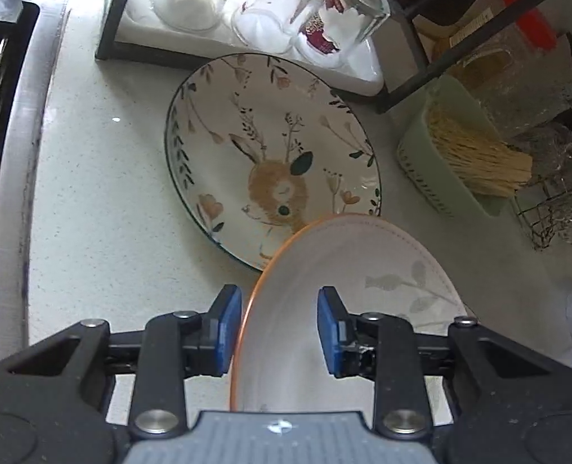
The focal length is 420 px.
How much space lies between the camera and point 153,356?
82mm

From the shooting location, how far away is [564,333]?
1.809 feet

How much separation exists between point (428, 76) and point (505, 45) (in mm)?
164

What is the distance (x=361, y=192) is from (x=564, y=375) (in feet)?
0.967

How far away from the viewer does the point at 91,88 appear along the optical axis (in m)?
0.268

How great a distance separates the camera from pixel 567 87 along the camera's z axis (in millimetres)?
518

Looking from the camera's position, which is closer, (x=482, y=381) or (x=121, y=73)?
(x=482, y=381)

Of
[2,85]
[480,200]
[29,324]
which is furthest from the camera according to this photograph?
[480,200]

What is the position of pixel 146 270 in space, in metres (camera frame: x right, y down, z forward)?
(-0.089, 0.025, 0.259)

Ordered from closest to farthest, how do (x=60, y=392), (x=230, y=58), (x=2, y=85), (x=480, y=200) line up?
(x=60, y=392) < (x=2, y=85) < (x=230, y=58) < (x=480, y=200)

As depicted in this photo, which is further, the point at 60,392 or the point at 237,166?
the point at 237,166

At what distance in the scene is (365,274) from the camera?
0.725ft

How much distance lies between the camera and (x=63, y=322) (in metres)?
0.221

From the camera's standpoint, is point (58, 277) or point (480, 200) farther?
point (480, 200)

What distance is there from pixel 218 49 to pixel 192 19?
4.2 cm

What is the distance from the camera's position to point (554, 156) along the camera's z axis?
490mm

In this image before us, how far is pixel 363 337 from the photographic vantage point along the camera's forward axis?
0.363 feet

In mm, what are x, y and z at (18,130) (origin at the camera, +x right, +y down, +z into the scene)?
(-178, -64, 232)

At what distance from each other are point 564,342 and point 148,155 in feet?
2.123

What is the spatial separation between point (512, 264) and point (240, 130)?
0.400 metres

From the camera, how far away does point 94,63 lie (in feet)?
0.898

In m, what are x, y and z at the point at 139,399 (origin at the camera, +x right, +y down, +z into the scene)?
(-0.025, 0.030, 0.067)

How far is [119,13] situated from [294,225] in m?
0.201
